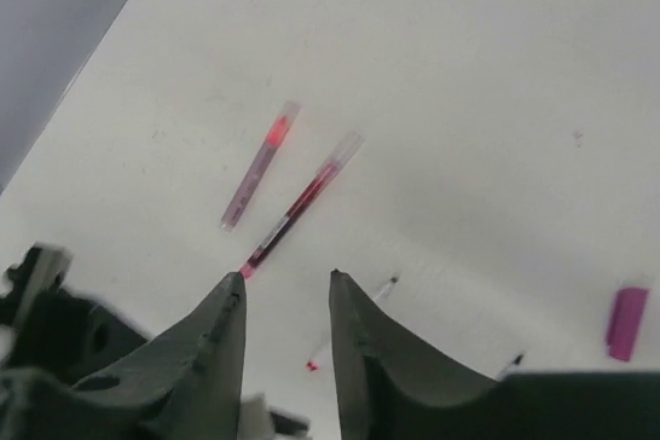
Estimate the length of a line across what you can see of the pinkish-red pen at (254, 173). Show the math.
Physical span ≈ 11.7 cm
Opposite edges: (225, 229), (292, 104)
Span in pixels = √((292 - 225)² + (229 - 104)²) = 142 px
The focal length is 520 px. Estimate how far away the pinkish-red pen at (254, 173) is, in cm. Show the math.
Depth = focal length × physical span / span in pixels = 520 × 11.7 / 142 = 42.8 cm
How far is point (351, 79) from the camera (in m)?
0.418
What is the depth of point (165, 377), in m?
0.074
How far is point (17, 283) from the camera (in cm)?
15.4
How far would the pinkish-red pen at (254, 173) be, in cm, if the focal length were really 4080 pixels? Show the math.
Depth = focal length × physical span / span in pixels = 4080 × 11.7 / 142 = 336.2 cm
